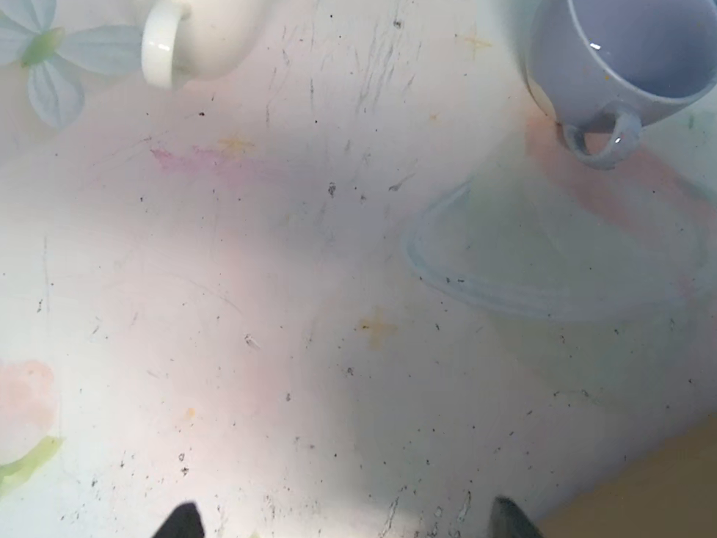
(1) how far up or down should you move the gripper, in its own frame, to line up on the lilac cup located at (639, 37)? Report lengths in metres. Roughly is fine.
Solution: up by 0.05 metres
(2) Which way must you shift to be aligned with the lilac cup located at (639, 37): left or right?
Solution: right
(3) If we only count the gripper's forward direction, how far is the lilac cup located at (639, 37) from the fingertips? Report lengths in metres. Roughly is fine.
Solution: 0.32 metres
